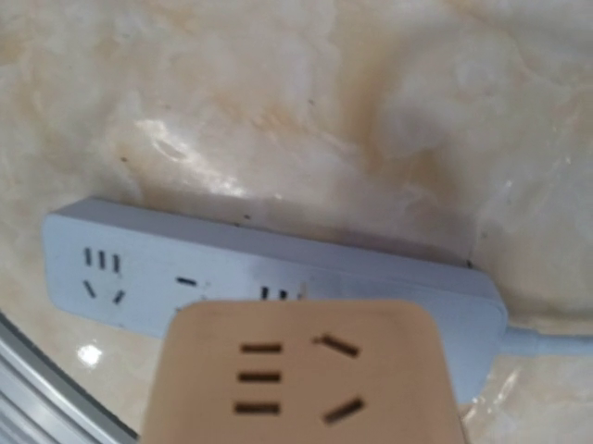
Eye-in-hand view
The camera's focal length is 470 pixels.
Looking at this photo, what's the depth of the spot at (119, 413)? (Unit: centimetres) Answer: It's 23.6 cm away.
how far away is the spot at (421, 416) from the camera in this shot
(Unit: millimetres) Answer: Approximately 73 mm.
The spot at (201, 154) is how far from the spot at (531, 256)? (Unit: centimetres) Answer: ~12.8 cm
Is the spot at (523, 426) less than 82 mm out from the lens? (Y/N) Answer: N
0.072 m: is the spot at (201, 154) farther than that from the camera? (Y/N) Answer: Y
